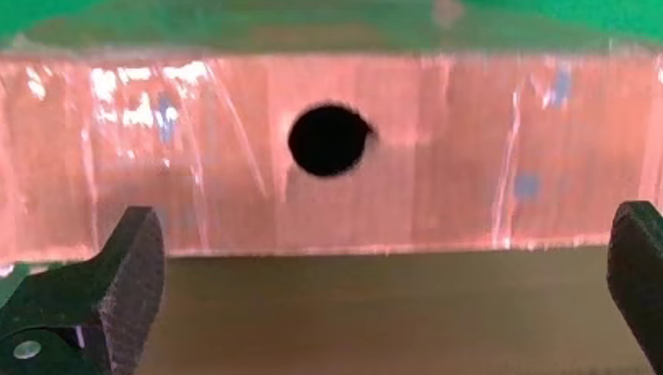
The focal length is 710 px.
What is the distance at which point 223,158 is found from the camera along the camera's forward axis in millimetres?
178

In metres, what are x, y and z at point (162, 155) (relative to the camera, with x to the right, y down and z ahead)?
(-0.042, -0.008, 0.177)

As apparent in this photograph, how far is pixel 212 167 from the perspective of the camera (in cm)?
17.8

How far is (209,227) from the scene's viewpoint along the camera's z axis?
0.599ft

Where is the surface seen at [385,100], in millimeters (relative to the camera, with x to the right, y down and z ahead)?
(13, -22, 176)

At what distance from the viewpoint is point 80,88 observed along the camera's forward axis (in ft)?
0.56

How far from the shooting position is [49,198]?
0.18m

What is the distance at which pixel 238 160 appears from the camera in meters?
0.18

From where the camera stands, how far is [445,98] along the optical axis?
0.580 ft

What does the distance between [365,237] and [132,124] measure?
65 mm

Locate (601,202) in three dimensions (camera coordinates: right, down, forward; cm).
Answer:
(7.2, 0.4, 18.9)

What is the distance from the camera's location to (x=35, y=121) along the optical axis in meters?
0.17

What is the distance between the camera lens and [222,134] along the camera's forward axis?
17.6 cm
